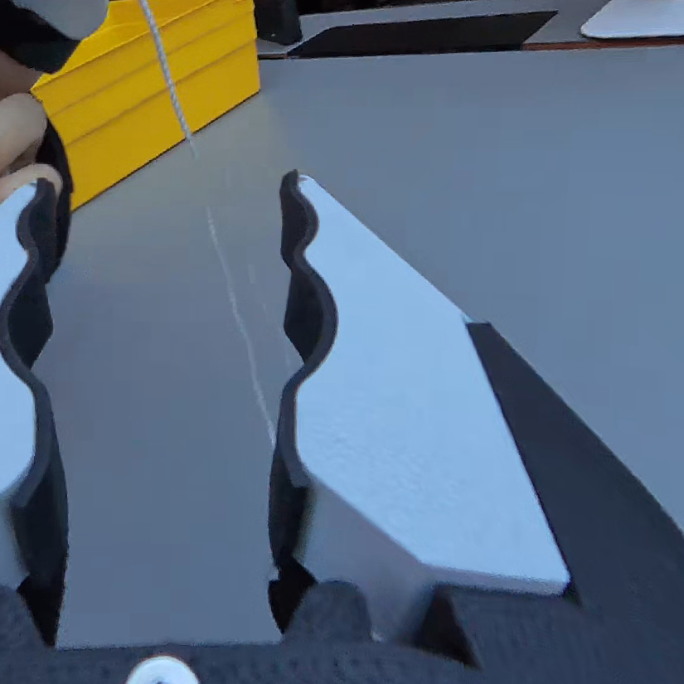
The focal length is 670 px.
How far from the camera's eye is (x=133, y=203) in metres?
0.47

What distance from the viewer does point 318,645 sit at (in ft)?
0.21

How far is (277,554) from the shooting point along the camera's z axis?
0.23 metres

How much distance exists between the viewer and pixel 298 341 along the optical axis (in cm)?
11.0

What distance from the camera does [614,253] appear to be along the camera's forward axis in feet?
1.13

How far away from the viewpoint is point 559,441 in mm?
87
